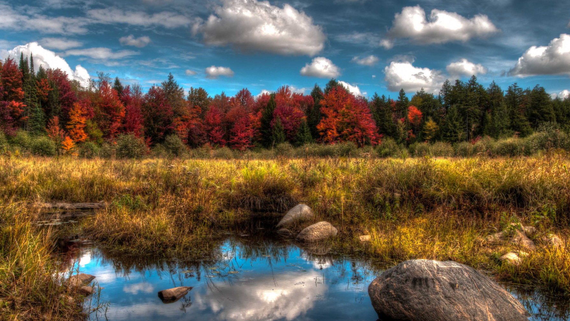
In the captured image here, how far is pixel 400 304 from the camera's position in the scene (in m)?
3.28

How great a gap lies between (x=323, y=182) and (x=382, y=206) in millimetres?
2761

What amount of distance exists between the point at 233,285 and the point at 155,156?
14.4 meters

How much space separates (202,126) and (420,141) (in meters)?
32.6

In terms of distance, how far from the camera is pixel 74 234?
250 inches

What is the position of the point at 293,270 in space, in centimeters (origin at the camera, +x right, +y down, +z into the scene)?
(12, 168, 480)

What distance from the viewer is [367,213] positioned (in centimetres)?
687

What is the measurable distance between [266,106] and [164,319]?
1525 inches

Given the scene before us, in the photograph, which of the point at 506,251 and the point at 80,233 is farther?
the point at 80,233

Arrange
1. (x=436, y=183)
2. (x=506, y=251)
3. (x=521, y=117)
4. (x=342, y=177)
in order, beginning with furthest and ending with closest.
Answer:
(x=521, y=117) → (x=342, y=177) → (x=436, y=183) → (x=506, y=251)

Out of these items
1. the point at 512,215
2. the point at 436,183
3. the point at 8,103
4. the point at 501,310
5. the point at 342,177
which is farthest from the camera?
the point at 8,103

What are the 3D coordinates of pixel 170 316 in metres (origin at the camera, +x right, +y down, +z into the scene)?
(-1.27, 1.73, 3.45)

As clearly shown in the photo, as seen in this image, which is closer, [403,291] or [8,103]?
[403,291]

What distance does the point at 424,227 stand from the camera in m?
5.78

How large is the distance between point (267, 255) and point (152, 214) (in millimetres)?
2638

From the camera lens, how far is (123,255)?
527 centimetres

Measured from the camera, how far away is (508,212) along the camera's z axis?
6074 millimetres

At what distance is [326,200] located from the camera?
26.1ft

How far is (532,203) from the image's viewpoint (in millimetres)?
6126

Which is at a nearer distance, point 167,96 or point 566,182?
point 566,182

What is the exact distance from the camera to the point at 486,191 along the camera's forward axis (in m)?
6.38

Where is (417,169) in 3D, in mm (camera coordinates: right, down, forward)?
(3005, 217, 7194)

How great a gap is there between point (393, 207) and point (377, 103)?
45.2 m
